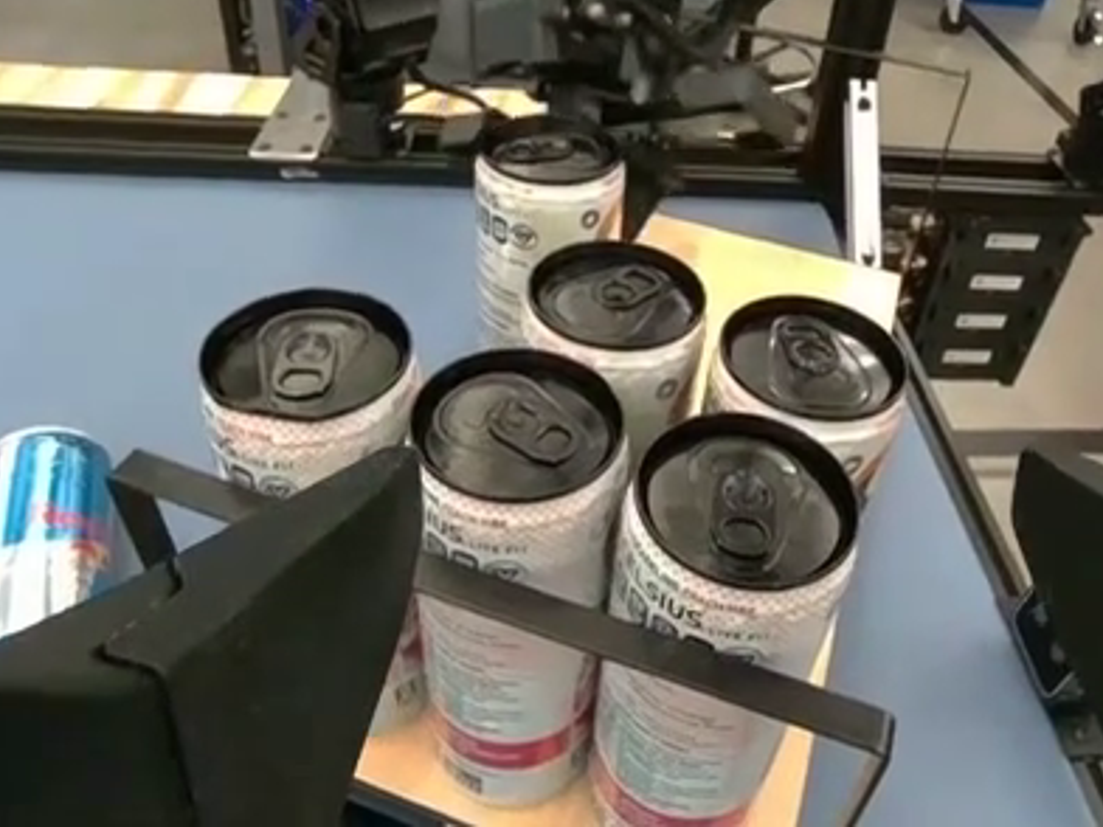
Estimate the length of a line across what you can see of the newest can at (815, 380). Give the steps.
Actual size: about 5.5 cm
Edge pixels: (724, 329), (896, 426)
Size in the image = sqrt((896 - 724)^2 + (426 - 329)^2) = 197 px
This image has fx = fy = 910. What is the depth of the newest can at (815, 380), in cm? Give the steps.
Distance = focal length * actual size / size in the image = 910 * 5.5 / 197 = 25.4 cm
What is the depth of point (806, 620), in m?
0.20
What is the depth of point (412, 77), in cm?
67.5
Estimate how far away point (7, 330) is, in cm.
53.2
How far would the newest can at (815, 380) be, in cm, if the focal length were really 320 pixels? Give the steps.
Distance = focal length * actual size / size in the image = 320 * 5.5 / 197 = 8.9 cm
